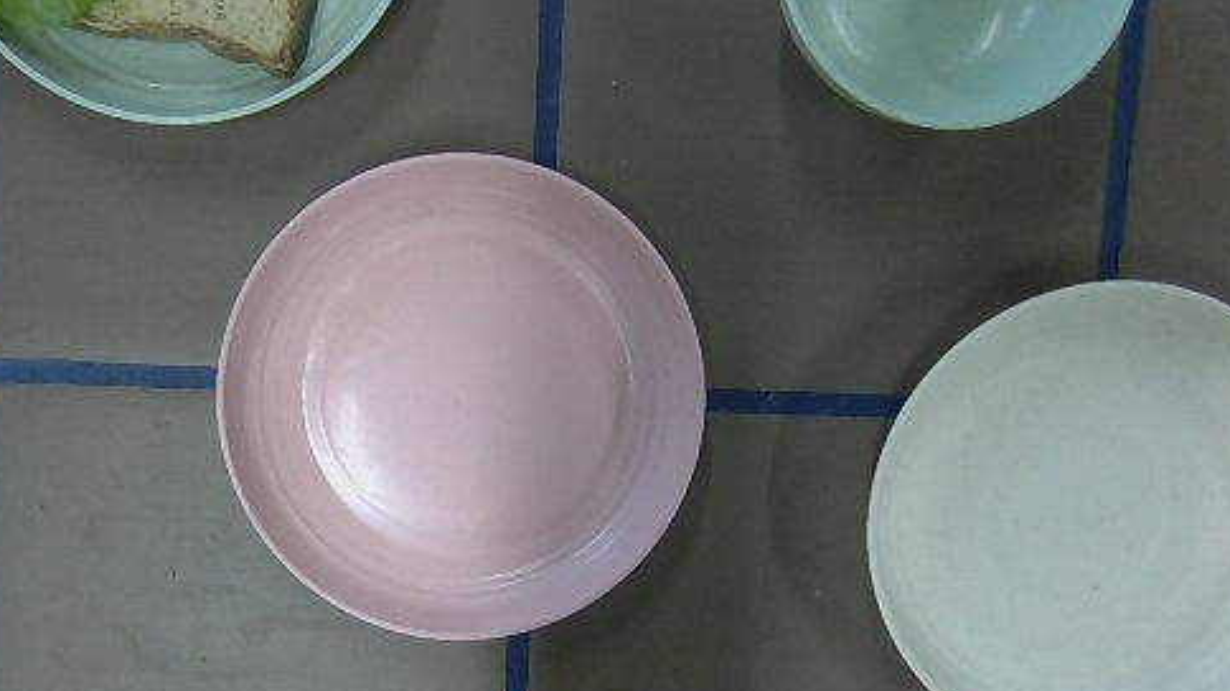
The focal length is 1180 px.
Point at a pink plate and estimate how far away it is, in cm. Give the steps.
Location: (461, 395)
Edge pixels: (289, 569), (634, 224)
Size in the image = √((634 − 289)² + (569 − 224)²) = 488 px
True size ≈ 20.2 cm
Depth = focal length × true size ÷ size in the image = 1180 × 20.2 ÷ 488 = 48.8 cm
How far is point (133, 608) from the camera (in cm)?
51.5
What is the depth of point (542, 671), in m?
0.518
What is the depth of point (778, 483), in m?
0.510
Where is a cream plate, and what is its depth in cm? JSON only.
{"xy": [1073, 514], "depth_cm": 50.4}
